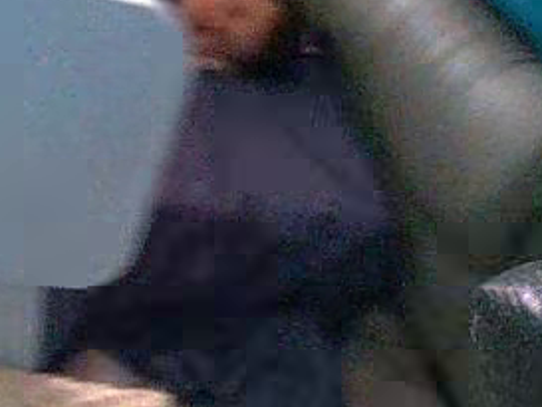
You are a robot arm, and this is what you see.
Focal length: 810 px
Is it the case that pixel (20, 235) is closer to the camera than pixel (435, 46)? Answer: yes
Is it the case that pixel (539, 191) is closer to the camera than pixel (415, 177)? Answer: yes
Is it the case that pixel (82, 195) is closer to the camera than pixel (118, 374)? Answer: yes
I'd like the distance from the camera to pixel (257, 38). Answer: 120.3 cm.
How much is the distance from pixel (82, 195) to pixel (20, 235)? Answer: Just about 4.7 cm.
